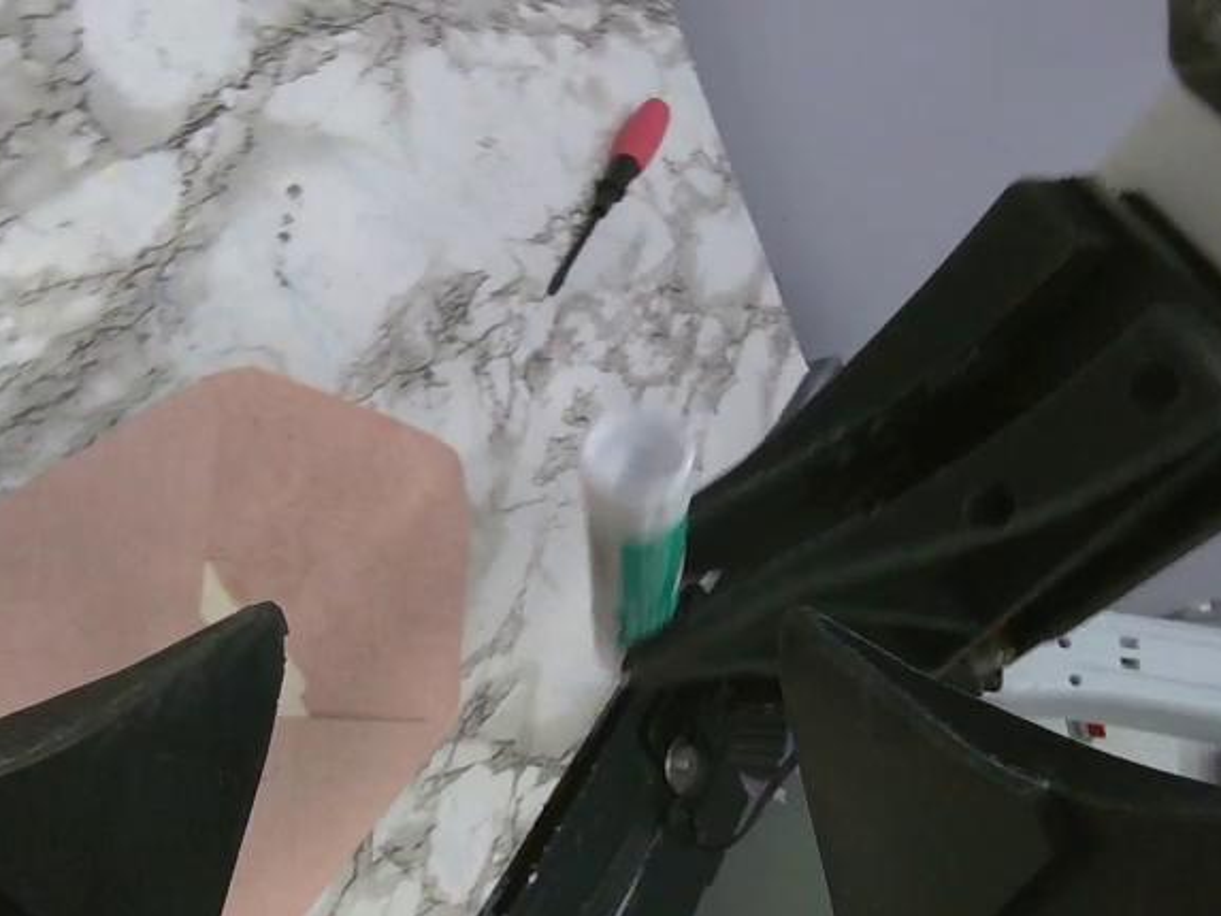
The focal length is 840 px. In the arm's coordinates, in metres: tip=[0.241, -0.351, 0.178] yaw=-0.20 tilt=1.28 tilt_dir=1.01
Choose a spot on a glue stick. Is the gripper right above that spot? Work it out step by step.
Glue stick: at (638, 452)
Going straight down, the gripper lands at: (136, 663)
Offset right in the picture ≈ 0.001 m
Offset up in the picture ≈ 0.028 m
Picture right, in the arm's axes = (cos(yaw), sin(yaw)) = (cos(-0.20), sin(-0.20)) = (0.980, -0.199)
Picture up, in the arm's axes = (-sin(yaw), cos(yaw)) = (0.199, 0.980)
Move = offset right × picture right + offset up × picture up = 0.001 × (0.980, -0.199) + 0.028 × (0.199, 0.980) = (0.007, 0.027) m
Goal = tip + move = (0.241, -0.351) + (0.007, 0.027) = (0.248, -0.324) m
Distance to move = √(0.007² + 0.027²) = 0.028 m
Lined up (within 0.02 m)? 0.028 ≥ 0.02, so no
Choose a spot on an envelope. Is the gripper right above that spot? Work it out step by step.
Envelope: at (258, 488)
Going straight down, the gripper lands at: (136, 663)
Offset right in the picture ≈ 0.034 m
Offset up in the picture ≈ 0.061 m
Picture right, in the arm's axes = (cos(yaw), sin(yaw)) = (cos(-0.20), sin(-0.20)) = (0.980, -0.199)
Picture up, in the arm's axes = (-sin(yaw), cos(yaw)) = (0.199, 0.980)
Move = offset right × picture right + offset up × picture up = 0.034 × (0.980, -0.199) + 0.061 × (0.199, 0.980) = (0.045, 0.053) m
Goal = tip + move = (0.241, -0.351) + (0.045, 0.053) = (0.286, -0.298) m
Distance to move = √(0.045² + 0.053²) = 0.070 m
Lined up (within 0.02 m)? 0.070 ≥ 0.02, so no
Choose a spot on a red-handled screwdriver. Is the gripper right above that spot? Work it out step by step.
Red-handled screwdriver: at (642, 133)
Going straight down, the gripper lands at: (136, 663)
Offset right in the picture ≈ 0.233 m
Offset up in the picture ≈ 0.311 m
Picture right, in the arm's axes = (cos(yaw), sin(yaw)) = (cos(-0.20), sin(-0.20)) = (0.980, -0.199)
Picture up, in the arm's axes = (-sin(yaw), cos(yaw)) = (0.199, 0.980)
Move = offset right × picture right + offset up × picture up = 0.233 × (0.980, -0.199) + 0.311 × (0.199, 0.980) = (0.290, 0.258) m
Goal = tip + move = (0.241, -0.351) + (0.290, 0.258) = (0.531, -0.093) m
Distance to move = √(0.290² + 0.258²) = 0.388 m
Lined up (within 0.02 m)? 0.388 ≥ 0.02, so no
